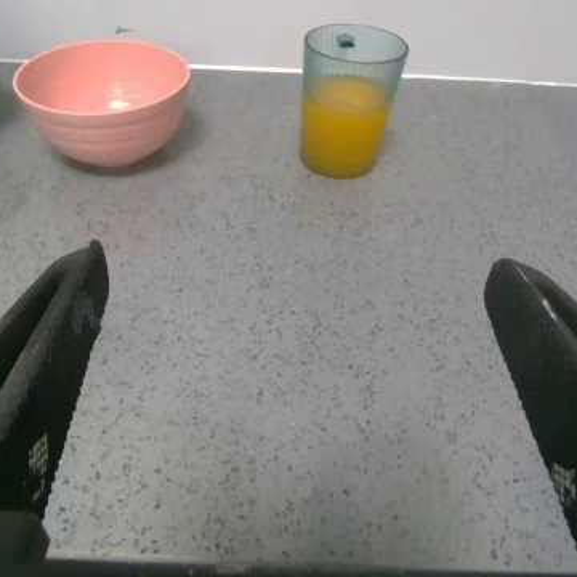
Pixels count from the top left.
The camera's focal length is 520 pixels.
Q: width check, the orange liquid at [347, 106] vs 0.14m: is it wider
A. No B. Yes
A: A
Q: So how far away from us is the orange liquid at [347, 106] in this picture?
A. 0.667m B. 0.418m
A: B
Q: How far away from the viewer does the pink bowl at [101, 88] sit?
A. 2.358m B. 1.095m C. 0.236m D. 0.509m
A: D
Q: How distant is the orange liquid at [347, 106] from the pink bowl at [101, 88]?
A. 0.370m B. 0.165m C. 0.110m D. 0.247m
A: D
